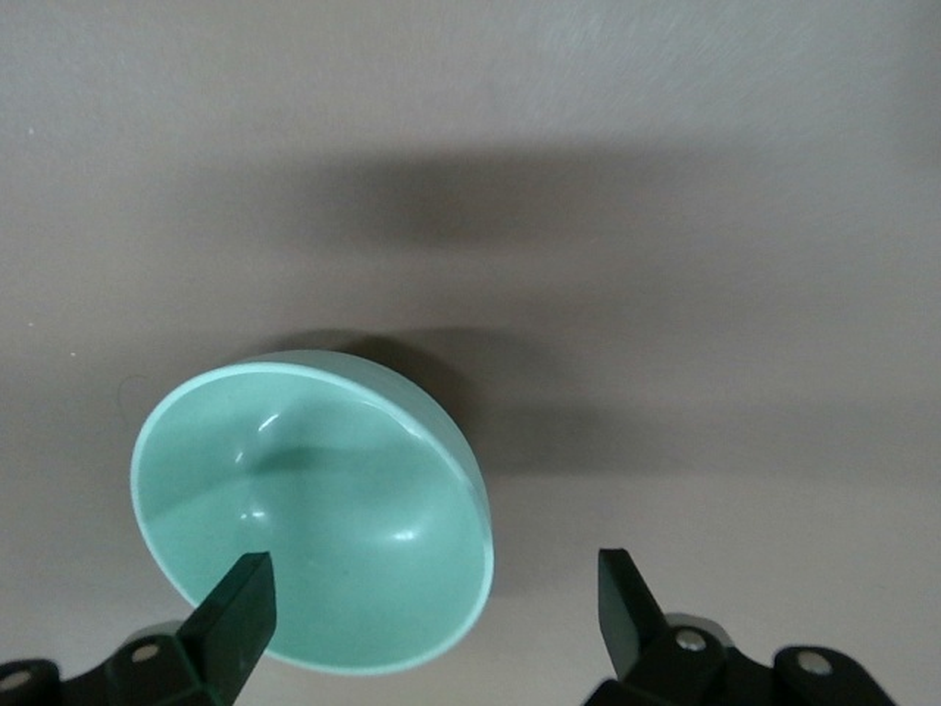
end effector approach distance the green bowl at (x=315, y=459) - 8.8 centimeters
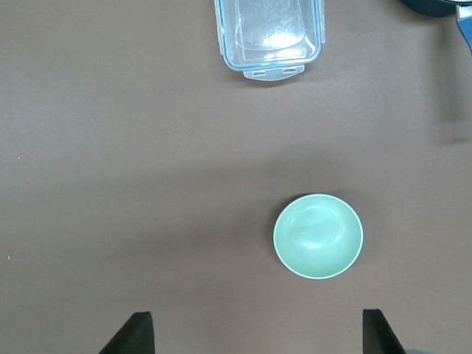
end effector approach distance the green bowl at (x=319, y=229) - 41.6 centimeters
